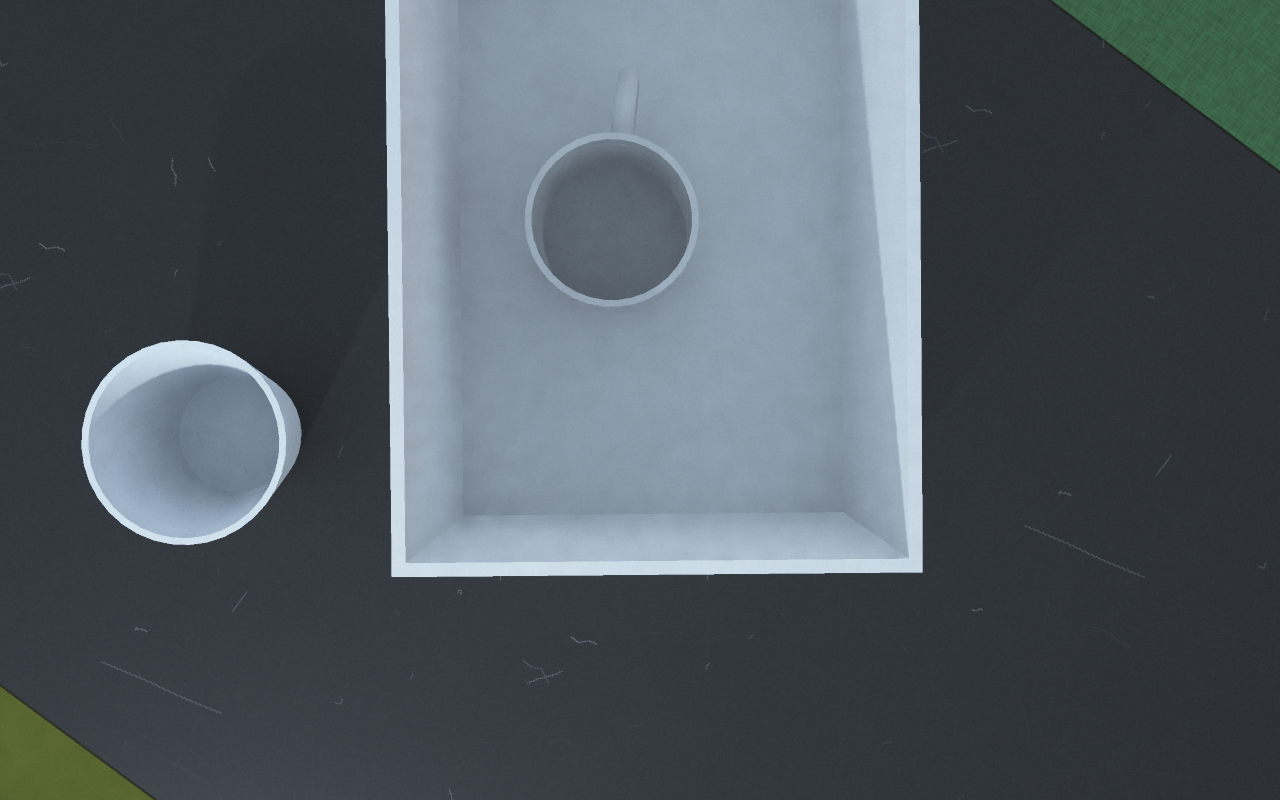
Operator: Say how far the mug at column 613, row 215 is from the cup at column 187, row 441. [millimetres] Roughly is fine. Spell it out.
Robot: two hundred forty millimetres
Operator: Say how far the surface at column 859, row 378 is from the surface at column 446, row 405. [millimetres] Roughly is fine. Spell it out.
Robot: one hundred ninety millimetres
Operator: Say how far the surface at column 642, row 136 is from the surface at column 604, row 625. [millimetres] Roughly is fine. Spell it out.
Robot: two hundred forty-five millimetres
Operator: Say how far the surface at column 1197, row 358 is from the surface at column 467, row 710. [millimetres] Roughly is fine. Spell it out.
Robot: four hundred six millimetres
Operator: How far is the surface at column 642, row 136 from where the picture was taken in millimetres? Roughly is fine. Spell it out.
Robot: eight hundred seventy-seven millimetres
Operator: Report the depth value at the mug at column 613, row 215. [millimetres] Roughly is fine. Spell it out.
Robot: eight hundred seventy-four millimetres
